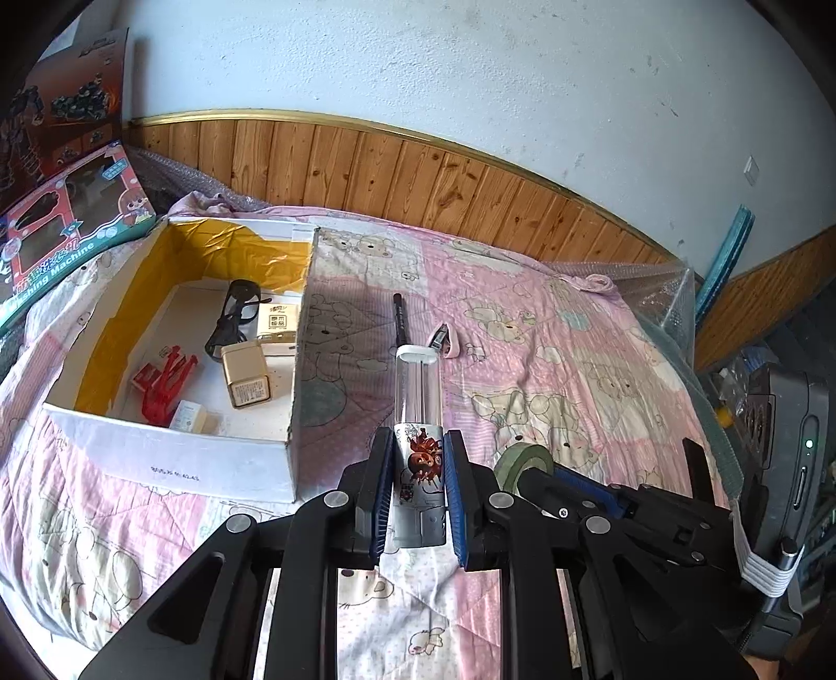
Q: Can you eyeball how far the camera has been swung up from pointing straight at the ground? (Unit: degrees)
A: 49°
